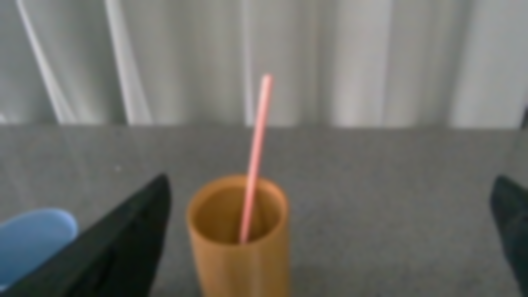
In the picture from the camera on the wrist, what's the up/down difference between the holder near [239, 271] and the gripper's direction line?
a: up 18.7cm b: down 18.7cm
b: down 18.7cm
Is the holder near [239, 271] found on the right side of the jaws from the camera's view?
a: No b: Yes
a: No
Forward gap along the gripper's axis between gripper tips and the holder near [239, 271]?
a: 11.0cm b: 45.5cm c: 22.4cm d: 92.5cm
a: 11.0cm
